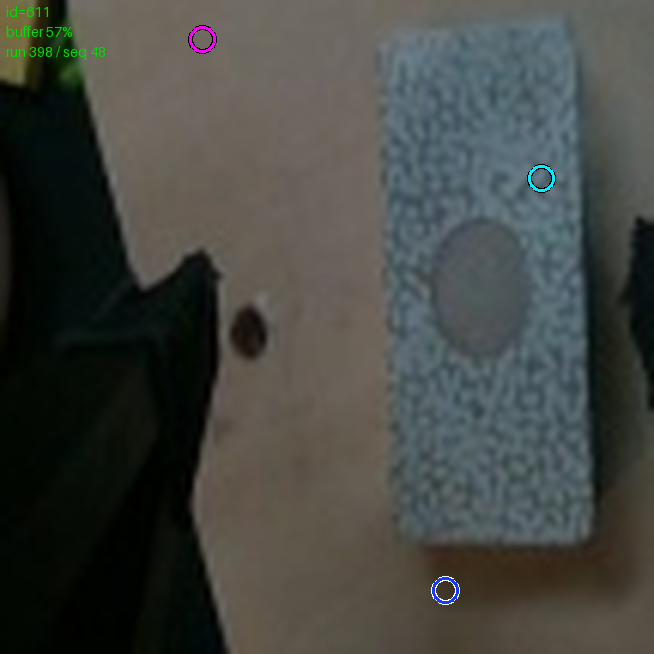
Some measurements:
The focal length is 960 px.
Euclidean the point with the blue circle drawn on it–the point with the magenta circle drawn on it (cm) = 10.4
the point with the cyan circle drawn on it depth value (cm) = 17.4
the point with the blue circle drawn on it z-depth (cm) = 20.2
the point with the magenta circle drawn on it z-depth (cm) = 21.1
